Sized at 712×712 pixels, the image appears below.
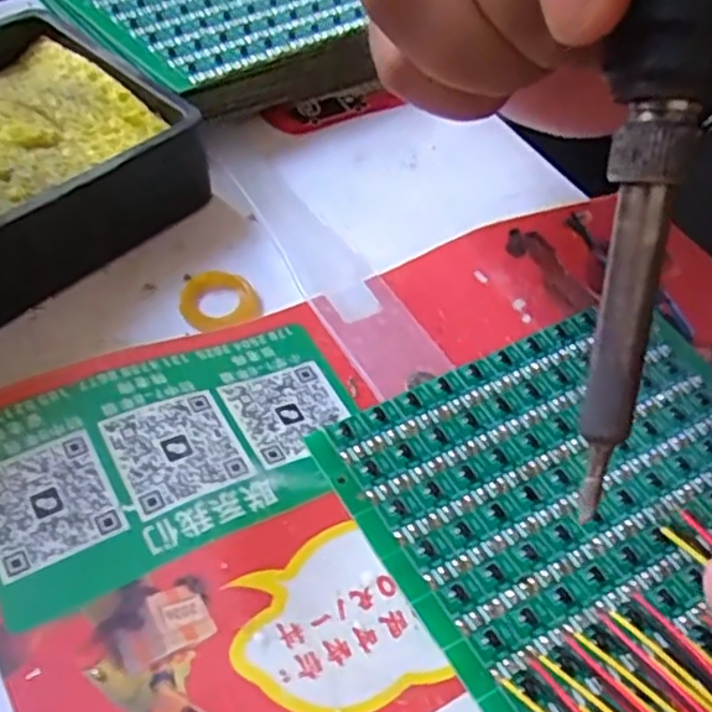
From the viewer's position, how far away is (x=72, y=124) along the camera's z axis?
198mm

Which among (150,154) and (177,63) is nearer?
(150,154)

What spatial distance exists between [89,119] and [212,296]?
59 mm

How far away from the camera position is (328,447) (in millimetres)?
153

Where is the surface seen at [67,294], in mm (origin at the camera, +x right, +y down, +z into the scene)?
(-71, -15, 183)

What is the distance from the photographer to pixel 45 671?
0.12 meters

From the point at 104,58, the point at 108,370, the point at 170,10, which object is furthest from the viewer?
the point at 170,10

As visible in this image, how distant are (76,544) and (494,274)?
0.12m

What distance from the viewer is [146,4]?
0.765 ft

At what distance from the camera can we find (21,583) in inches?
5.05

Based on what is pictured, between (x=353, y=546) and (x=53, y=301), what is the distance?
0.10 m

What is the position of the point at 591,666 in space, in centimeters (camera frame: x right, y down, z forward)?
(4.2, 5.6, 13.1)

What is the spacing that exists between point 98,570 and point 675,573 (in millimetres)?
109

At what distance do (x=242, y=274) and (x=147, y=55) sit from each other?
0.236ft

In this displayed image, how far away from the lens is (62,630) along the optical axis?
0.12 meters

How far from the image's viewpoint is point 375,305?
18.6 centimetres

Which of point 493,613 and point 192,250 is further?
point 192,250

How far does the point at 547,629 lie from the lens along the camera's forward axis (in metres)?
0.13

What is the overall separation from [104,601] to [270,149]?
147 mm

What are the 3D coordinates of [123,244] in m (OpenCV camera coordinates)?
(-0.060, -0.028, 0.193)

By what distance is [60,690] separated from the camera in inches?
4.68

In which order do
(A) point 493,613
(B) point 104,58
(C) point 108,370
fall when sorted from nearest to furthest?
(A) point 493,613 → (C) point 108,370 → (B) point 104,58
